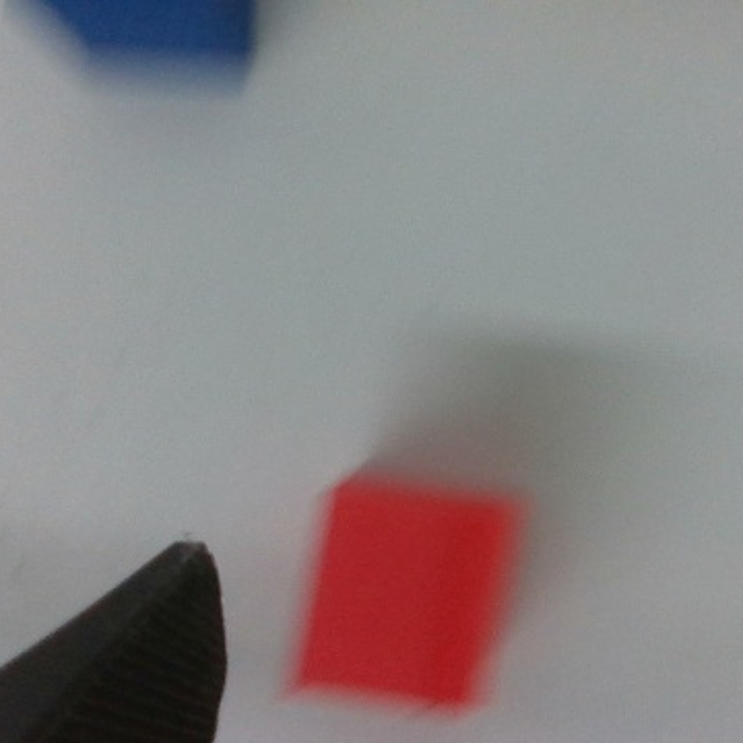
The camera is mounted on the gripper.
The axial distance from the jaws to the blue cube at (147, 31) is 17.9 centimeters.
The horizontal offset in the image from the tool tip to the blue cube at (147, 31) is 9.4 centimeters to the left.
In gripper coordinates, the vertical delta from the gripper's pointing axis to the blue cube at (147, 31) is 6.8 centimeters up.
